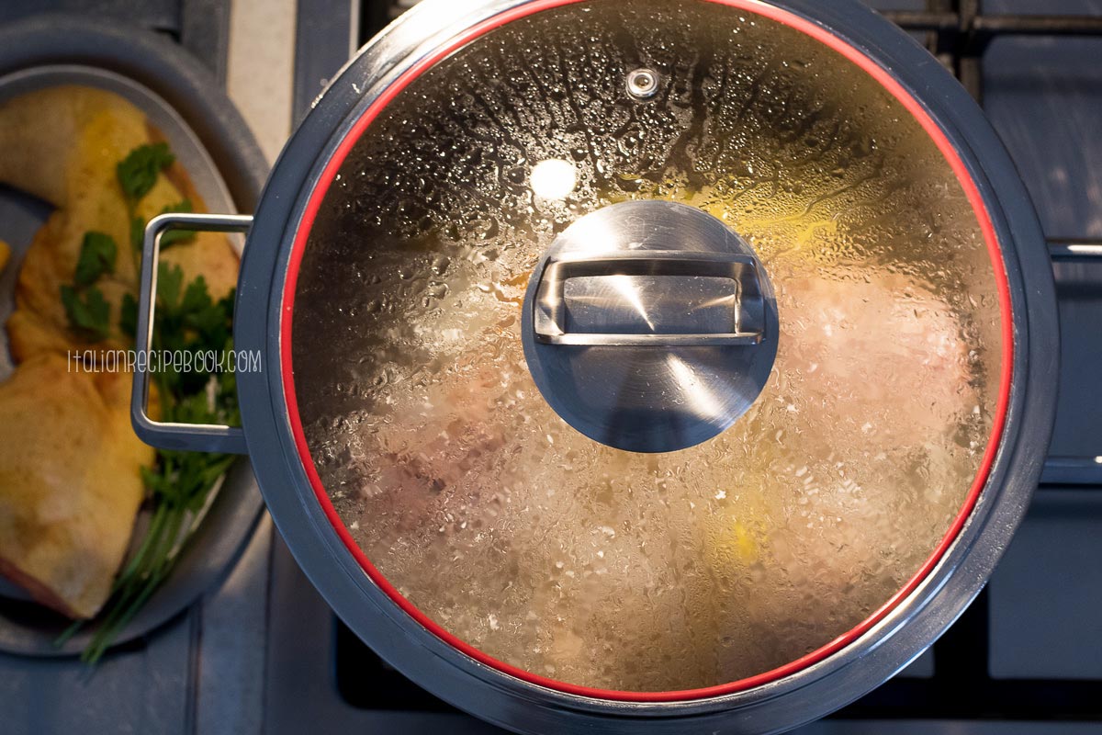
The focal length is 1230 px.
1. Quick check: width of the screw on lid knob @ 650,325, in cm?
7.8 cm
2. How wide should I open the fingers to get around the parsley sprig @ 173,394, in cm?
7.1 cm
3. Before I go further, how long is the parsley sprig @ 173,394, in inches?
8.6 in
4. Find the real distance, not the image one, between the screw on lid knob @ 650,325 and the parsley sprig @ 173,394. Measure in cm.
24.9 cm
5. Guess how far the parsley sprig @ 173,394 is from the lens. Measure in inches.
20.8 in
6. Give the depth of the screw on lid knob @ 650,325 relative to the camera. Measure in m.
0.375 m
